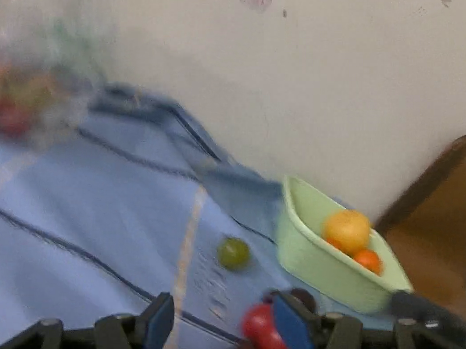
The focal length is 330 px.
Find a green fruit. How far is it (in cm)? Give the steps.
Pixel: (233, 251)
Endpoints: (216, 253), (249, 253)
Size in the image = 249 - 216 = 33 px
True size ≈ 2.8 cm
Depth = focal length × true size / size in the image = 330 × 2.8 / 33 = 28.0 cm
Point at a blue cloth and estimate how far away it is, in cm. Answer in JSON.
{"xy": [97, 223], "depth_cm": 23.4}
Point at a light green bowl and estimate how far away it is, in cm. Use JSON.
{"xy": [305, 253], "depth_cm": 30.9}
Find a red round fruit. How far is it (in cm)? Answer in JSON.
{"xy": [258, 320], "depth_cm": 22.0}
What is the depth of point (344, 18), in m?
0.334
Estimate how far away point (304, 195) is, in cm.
44.7
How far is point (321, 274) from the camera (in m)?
0.318
